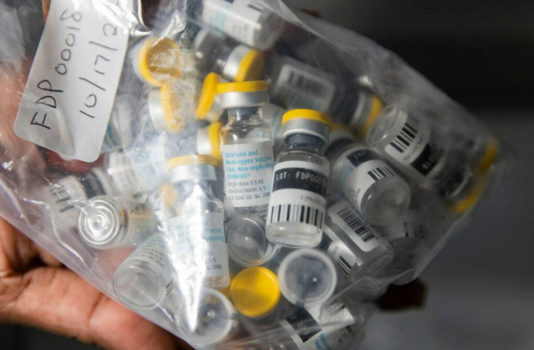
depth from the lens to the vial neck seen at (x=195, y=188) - 19 centimetres
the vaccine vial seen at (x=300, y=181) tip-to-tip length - 4 centimetres
